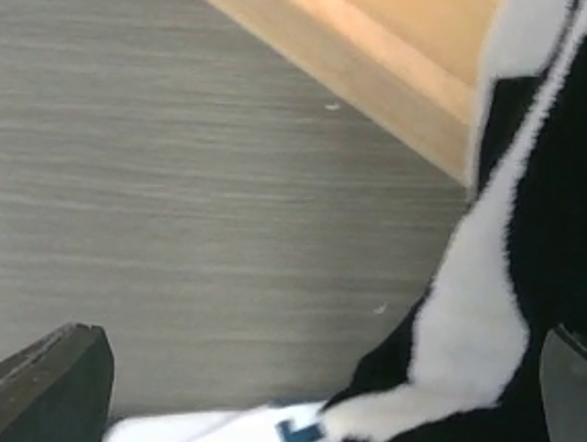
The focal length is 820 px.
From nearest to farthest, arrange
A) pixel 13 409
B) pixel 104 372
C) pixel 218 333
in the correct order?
pixel 13 409, pixel 104 372, pixel 218 333

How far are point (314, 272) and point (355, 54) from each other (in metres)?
0.097

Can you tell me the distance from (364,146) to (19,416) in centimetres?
28.9

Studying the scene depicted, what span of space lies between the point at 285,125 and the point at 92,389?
10.07 inches

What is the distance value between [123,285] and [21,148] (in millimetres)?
80

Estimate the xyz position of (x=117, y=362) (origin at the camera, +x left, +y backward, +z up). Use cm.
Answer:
(7.5, -35.0, -6.0)

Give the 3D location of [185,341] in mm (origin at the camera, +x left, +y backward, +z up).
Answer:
(46, -353, -52)

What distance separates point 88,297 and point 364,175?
13.5 cm

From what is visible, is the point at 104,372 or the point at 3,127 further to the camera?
the point at 3,127

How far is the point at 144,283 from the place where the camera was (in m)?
0.360

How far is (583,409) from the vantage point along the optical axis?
120 mm

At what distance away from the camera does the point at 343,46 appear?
0.358 m

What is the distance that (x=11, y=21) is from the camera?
1.307ft

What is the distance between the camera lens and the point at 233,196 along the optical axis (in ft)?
1.226

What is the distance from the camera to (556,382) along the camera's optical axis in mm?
134

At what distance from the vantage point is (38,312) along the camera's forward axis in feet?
1.168

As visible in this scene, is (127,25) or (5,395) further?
(127,25)

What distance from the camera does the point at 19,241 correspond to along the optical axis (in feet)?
1.197

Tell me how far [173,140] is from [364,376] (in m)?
0.139

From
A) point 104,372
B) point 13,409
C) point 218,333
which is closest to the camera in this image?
point 13,409

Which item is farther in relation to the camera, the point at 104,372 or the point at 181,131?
the point at 181,131

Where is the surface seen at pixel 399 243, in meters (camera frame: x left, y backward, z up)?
(-0.048, -0.368, -0.010)

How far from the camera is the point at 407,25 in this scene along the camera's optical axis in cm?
39.1
